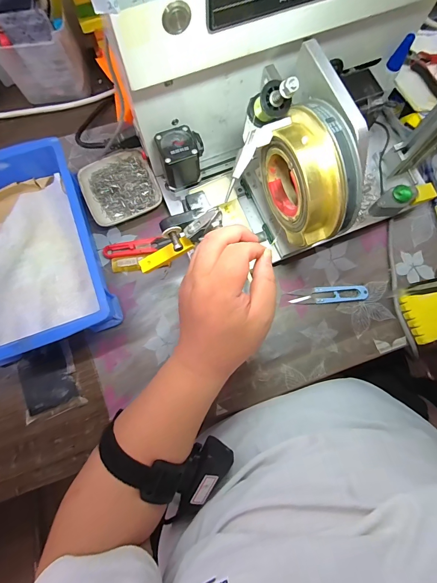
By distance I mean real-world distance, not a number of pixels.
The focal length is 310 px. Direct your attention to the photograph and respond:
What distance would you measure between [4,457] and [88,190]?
355mm

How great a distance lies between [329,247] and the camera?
43.2cm

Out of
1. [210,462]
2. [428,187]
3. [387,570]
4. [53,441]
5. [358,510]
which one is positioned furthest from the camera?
[428,187]

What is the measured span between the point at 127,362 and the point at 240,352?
19.7cm

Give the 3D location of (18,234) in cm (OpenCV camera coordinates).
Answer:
(-26.3, -7.5, 40.5)

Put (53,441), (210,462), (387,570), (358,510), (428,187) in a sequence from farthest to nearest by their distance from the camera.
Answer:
1. (428,187)
2. (53,441)
3. (210,462)
4. (358,510)
5. (387,570)

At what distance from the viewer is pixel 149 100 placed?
0.311m

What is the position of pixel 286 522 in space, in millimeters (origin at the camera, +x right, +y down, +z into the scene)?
(54, 181, 242)

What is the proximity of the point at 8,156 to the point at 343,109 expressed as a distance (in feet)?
1.258

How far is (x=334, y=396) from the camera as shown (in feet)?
1.224

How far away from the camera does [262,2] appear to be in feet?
0.735

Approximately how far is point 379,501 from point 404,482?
0.029 metres

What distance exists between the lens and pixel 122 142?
406 millimetres

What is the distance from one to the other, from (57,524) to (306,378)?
0.973 feet

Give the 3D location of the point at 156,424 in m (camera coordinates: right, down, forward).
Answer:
(-0.053, 0.112, 0.261)

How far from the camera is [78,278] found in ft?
1.346

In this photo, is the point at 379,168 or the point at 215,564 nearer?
the point at 215,564

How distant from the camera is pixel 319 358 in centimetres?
40.1

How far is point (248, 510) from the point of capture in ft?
0.892

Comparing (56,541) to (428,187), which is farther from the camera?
(428,187)

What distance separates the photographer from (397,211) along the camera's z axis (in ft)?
1.335

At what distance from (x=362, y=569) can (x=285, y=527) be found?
0.180 feet
